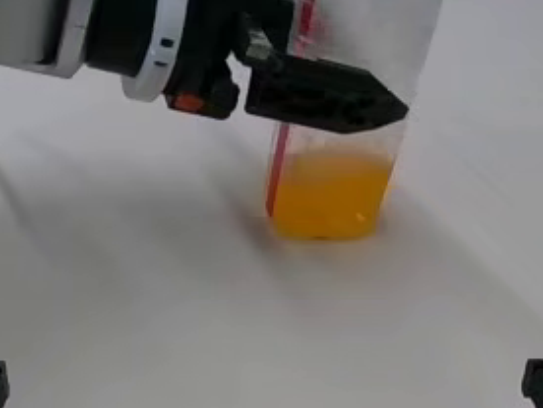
The span of the drink at (327, 188) from edge to edge is 0.056 m.
The camera is separated from the drink at (327, 188) by 0.377 m.
